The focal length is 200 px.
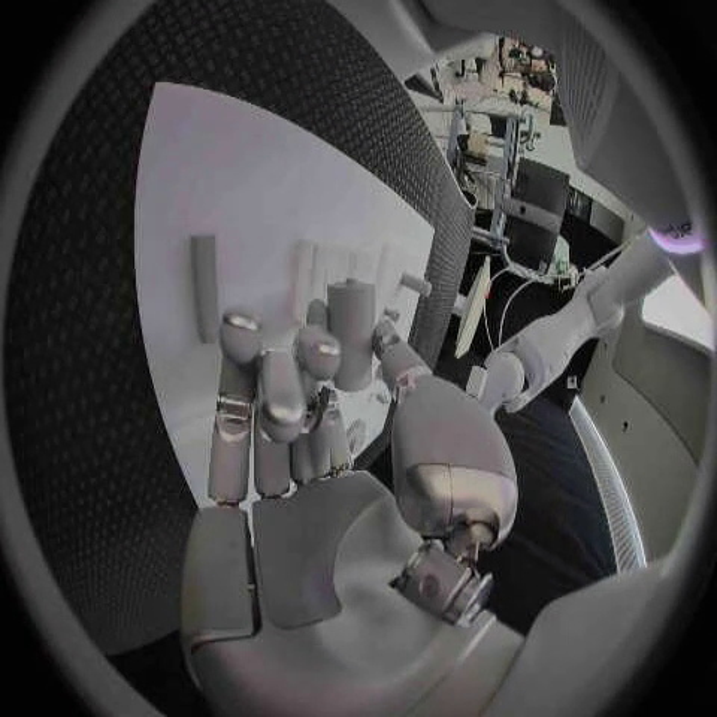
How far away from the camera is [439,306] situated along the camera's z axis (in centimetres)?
50.5

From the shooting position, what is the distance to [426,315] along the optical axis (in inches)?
17.42

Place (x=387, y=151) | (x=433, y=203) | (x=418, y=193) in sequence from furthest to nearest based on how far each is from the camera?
(x=433, y=203)
(x=418, y=193)
(x=387, y=151)

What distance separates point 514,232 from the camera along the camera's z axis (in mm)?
848

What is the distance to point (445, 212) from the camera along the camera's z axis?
34.0 cm

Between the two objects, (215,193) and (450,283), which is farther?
(450,283)

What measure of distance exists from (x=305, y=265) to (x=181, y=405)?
0.128 meters

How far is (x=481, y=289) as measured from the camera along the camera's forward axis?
3.872ft

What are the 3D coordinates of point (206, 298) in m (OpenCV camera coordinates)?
(-0.081, -0.026, 0.091)

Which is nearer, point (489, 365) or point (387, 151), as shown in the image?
point (387, 151)

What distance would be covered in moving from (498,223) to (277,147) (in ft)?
4.117

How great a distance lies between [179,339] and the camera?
0.098 meters

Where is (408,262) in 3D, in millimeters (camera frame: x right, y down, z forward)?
(80, -111, 274)

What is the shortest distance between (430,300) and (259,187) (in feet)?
1.327

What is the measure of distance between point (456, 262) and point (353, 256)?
45.1 cm

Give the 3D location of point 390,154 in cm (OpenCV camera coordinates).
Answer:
(4.1, -17.8, 17.5)

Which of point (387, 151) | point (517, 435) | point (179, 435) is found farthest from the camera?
point (517, 435)

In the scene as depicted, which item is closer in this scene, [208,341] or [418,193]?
[208,341]

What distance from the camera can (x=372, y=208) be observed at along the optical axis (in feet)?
0.599

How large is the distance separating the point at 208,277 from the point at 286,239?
6.3 cm

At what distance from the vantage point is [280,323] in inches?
6.10

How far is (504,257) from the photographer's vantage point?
2.786 ft

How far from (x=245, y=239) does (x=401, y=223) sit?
0.627 feet
